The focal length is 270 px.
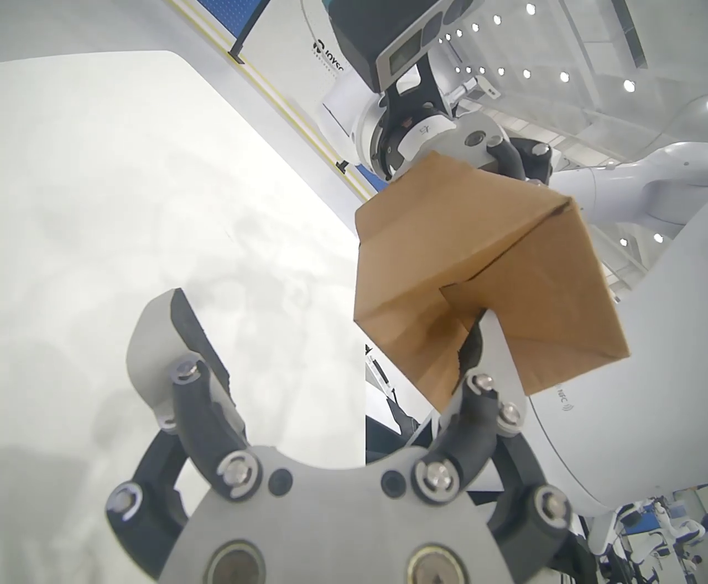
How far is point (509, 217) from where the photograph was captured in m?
0.087

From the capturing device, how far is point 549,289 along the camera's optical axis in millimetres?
92

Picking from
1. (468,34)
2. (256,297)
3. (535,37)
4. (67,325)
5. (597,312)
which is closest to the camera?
(597,312)

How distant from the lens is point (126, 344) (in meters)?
0.212

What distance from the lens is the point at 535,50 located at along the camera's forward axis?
4.207m

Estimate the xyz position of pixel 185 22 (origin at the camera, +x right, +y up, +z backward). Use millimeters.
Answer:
(-1293, 2317, -2018)

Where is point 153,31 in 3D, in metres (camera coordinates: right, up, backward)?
(-1.251, 1.799, -1.602)

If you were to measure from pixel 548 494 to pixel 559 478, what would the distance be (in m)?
0.371

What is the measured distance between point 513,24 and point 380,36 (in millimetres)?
6965

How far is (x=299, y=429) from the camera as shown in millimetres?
299

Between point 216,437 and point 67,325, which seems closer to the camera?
point 216,437

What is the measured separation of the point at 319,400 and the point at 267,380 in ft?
0.274

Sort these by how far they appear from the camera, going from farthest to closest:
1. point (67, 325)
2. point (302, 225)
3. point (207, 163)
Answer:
1. point (302, 225)
2. point (207, 163)
3. point (67, 325)

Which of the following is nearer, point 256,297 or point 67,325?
point 67,325

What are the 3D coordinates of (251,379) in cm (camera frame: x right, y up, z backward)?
(-9.3, -8.9, -28.4)

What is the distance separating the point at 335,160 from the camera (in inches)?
116.84

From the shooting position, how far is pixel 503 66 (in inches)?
196.29

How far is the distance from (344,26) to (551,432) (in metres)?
0.443

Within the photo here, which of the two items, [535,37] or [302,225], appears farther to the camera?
[535,37]

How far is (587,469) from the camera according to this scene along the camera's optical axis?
0.285 metres

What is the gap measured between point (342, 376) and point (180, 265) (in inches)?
10.45

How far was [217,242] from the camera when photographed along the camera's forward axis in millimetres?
343

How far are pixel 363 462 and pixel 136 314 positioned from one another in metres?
0.318
